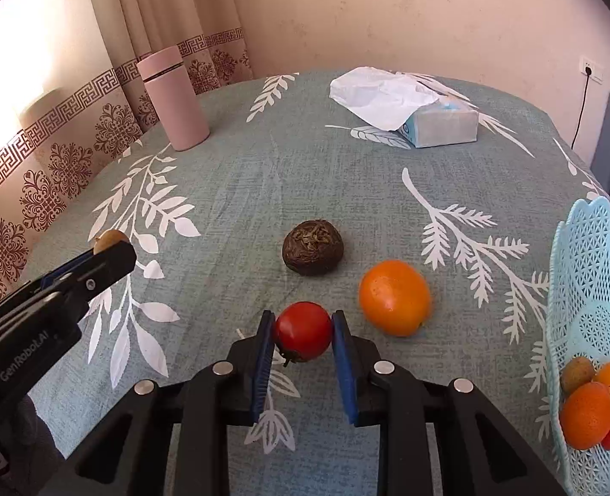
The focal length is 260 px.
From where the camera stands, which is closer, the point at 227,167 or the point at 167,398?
the point at 167,398

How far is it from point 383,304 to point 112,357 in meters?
0.193

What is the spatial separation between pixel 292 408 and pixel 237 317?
0.226ft

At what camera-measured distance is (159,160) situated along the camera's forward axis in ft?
1.100

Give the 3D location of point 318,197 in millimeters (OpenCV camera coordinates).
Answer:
(11, -43, 223)

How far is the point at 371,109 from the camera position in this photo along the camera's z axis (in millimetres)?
255

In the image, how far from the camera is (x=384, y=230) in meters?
0.188

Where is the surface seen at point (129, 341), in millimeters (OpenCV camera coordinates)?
(-130, 69, 154)

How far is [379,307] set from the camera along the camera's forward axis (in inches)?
5.01

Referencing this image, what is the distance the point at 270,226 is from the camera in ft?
0.686

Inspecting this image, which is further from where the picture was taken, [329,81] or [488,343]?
[329,81]

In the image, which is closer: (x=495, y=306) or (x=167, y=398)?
(x=167, y=398)

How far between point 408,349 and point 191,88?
1.355 feet

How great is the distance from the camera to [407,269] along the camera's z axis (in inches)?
5.34

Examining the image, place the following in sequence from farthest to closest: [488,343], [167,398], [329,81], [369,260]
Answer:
1. [329,81]
2. [369,260]
3. [488,343]
4. [167,398]

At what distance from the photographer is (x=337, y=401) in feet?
0.386

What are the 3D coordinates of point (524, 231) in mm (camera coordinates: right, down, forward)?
(184, -14, 163)

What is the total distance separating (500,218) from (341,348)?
0.185 metres

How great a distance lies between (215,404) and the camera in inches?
2.35

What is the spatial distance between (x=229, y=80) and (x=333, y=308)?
1072 millimetres

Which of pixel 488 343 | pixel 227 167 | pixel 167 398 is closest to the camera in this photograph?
pixel 167 398

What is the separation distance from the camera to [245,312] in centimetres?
16.2

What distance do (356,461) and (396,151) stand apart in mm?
265
